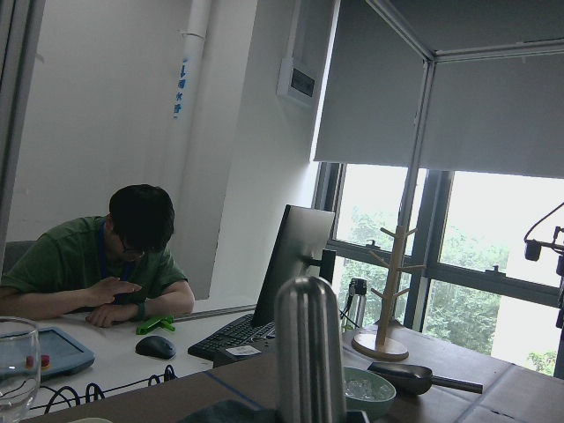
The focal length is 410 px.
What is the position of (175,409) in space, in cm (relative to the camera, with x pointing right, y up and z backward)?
(-16.8, -30.9, -64.7)

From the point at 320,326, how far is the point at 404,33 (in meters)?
1.260

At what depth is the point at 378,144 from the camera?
112.26 inches

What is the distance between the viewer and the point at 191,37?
8.438 ft

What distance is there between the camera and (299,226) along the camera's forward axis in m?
1.105

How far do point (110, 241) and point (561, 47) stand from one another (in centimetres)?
148.6

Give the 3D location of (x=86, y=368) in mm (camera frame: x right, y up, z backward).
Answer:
(-450, -357, -942)

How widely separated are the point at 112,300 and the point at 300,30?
2.251 meters

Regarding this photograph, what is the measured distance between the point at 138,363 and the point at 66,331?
283mm

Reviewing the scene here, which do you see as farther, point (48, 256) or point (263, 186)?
point (263, 186)

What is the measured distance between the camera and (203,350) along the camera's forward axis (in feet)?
3.690

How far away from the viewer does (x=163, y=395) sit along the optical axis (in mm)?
684

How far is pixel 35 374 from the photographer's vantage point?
382 millimetres

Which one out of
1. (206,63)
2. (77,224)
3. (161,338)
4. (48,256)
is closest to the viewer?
(161,338)

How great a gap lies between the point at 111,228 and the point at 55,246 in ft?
0.562

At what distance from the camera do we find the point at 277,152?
2.817m

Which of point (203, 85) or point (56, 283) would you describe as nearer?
point (56, 283)

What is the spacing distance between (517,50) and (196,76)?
75.51 inches

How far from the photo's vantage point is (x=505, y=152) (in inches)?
94.42

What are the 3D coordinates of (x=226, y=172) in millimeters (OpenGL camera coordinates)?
(-341, 252, -2481)

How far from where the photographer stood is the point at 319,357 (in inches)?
5.50

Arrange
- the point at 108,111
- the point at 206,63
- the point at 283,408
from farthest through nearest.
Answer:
the point at 206,63, the point at 108,111, the point at 283,408

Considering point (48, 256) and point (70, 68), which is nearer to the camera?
point (48, 256)
